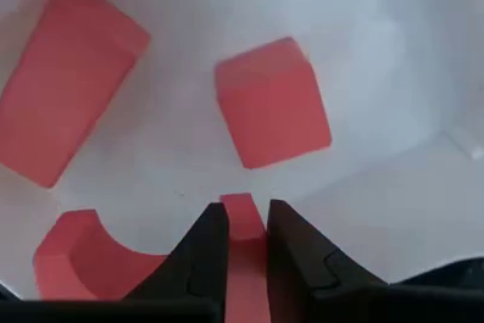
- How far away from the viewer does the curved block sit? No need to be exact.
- 0.10 m.
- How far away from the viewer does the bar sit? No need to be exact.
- 0.13 m.
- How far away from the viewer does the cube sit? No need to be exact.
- 0.13 m.
